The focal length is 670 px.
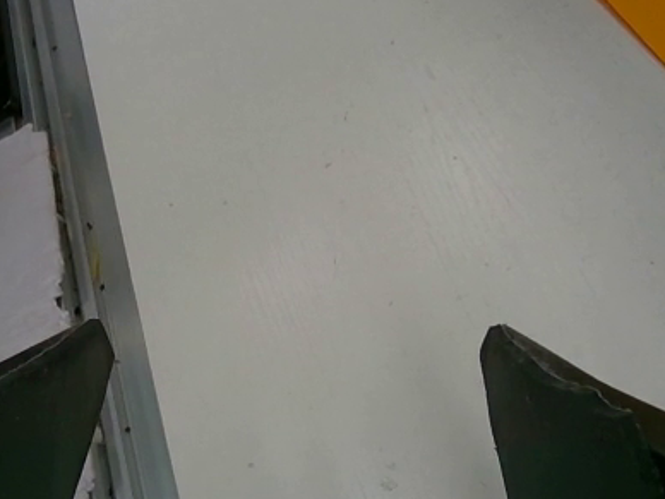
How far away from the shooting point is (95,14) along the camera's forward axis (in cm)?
53.2

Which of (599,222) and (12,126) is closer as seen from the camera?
(599,222)

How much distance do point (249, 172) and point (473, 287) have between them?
6.13 inches

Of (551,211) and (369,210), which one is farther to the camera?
(369,210)

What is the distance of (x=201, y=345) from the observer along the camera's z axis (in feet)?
1.18

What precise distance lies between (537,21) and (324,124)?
0.13 m

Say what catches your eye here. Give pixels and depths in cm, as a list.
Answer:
- rail [100,275]: 41.1 cm
- desk [323,155]: 38.8 cm

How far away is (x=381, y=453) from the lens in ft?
0.98

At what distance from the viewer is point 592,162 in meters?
0.33

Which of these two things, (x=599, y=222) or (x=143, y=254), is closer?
(x=599, y=222)

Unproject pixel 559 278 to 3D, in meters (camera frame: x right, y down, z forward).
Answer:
(0.104, 0.013, 0.308)

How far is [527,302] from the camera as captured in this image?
308 millimetres

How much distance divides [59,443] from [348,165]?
0.908 ft

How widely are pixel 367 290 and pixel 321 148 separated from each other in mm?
97

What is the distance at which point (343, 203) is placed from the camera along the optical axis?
1.208 ft

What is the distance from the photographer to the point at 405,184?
1.180ft

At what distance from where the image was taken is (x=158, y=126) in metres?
0.45

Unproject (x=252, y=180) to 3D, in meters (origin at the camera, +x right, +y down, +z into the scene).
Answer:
(-0.047, -0.040, 0.398)
